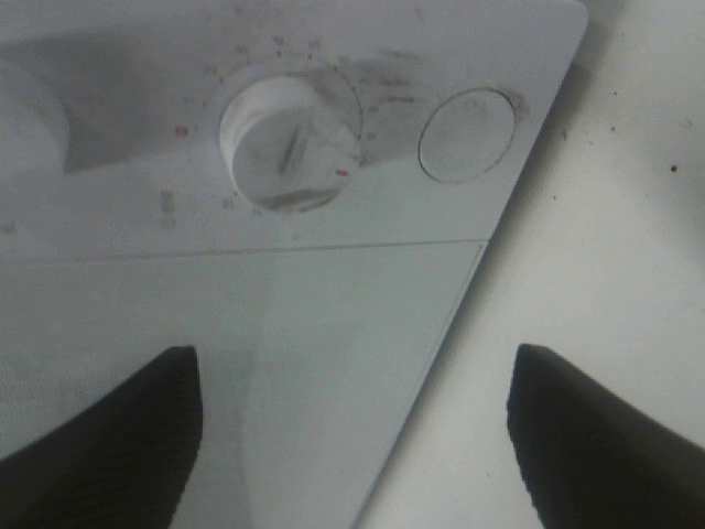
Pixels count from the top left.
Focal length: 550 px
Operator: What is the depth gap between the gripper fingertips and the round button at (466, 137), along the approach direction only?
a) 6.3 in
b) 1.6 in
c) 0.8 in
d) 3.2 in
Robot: d)
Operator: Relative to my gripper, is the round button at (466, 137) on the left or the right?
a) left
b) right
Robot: b)
